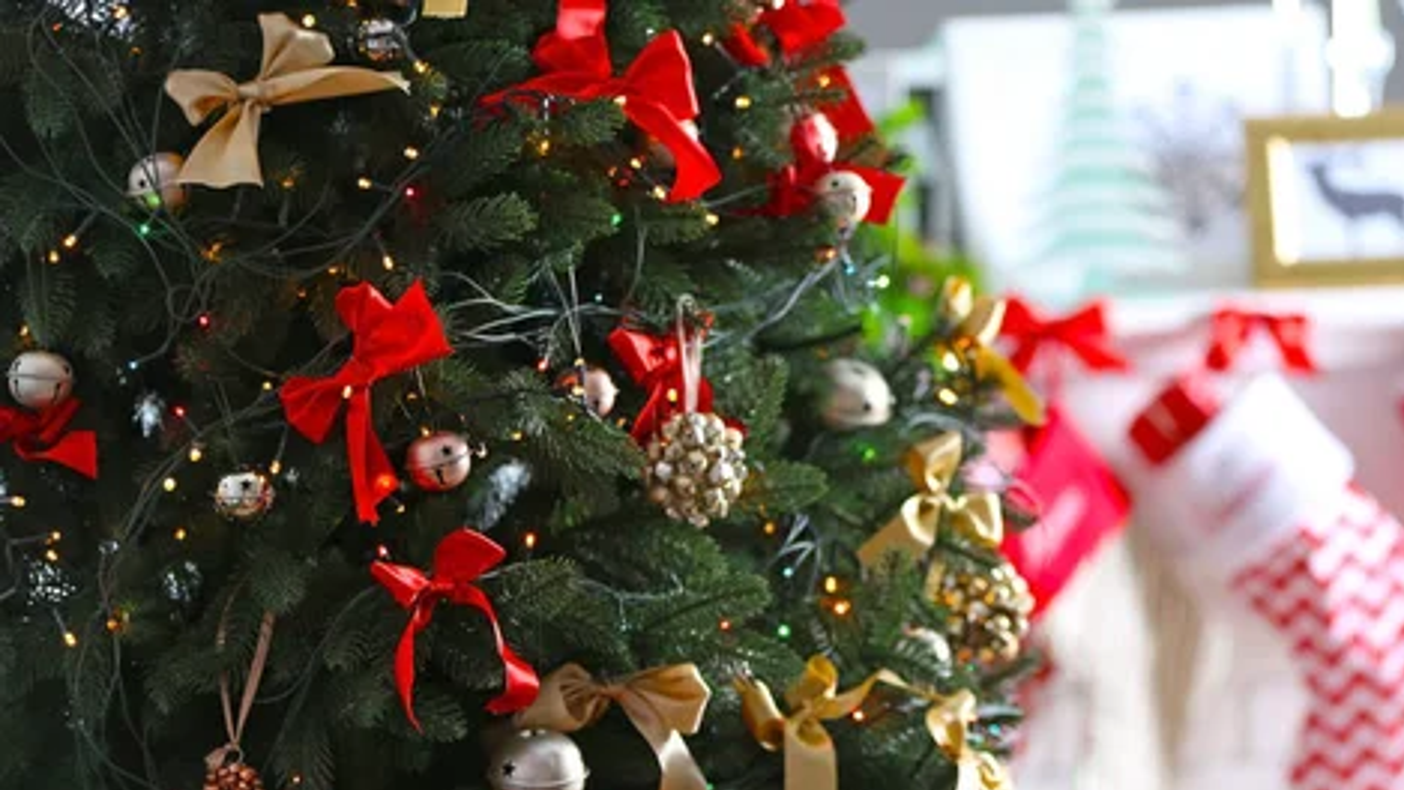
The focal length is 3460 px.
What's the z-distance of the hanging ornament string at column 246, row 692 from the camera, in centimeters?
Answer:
approximately 165.7 centimeters
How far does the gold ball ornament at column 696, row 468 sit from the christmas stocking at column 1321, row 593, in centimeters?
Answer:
approximately 118.6 centimeters
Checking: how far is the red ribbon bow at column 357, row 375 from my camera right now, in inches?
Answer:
approximately 63.6 inches
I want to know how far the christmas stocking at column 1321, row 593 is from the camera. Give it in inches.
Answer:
approximately 110.5 inches
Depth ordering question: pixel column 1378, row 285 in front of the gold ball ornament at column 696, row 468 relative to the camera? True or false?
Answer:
false
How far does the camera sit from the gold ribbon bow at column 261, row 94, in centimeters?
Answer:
approximately 163.4 centimeters
